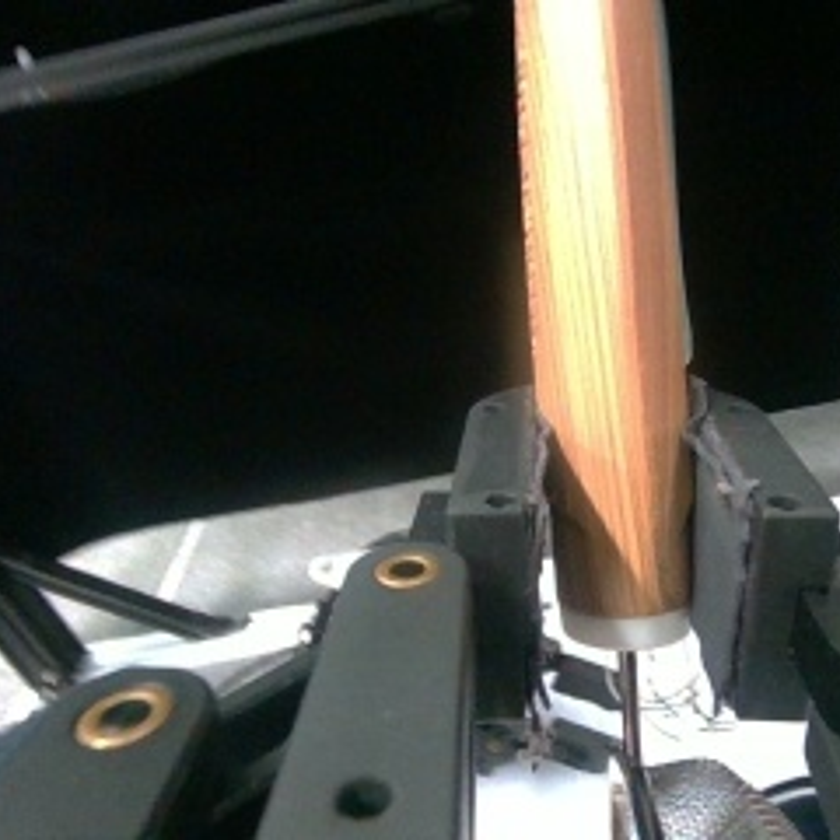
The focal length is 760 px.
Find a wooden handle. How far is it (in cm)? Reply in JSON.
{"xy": [589, 43], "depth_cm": 9.1}
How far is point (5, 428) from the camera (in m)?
1.336
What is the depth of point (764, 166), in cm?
120.3
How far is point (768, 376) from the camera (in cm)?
141.1
